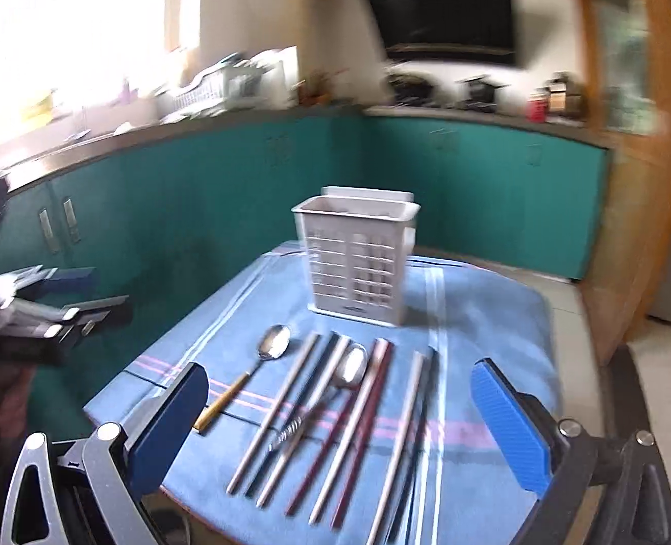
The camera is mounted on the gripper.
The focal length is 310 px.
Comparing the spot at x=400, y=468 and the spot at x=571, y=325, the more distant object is the spot at x=571, y=325.
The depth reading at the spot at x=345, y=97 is 1.659 metres.
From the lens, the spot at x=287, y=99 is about 1.091 metres away.
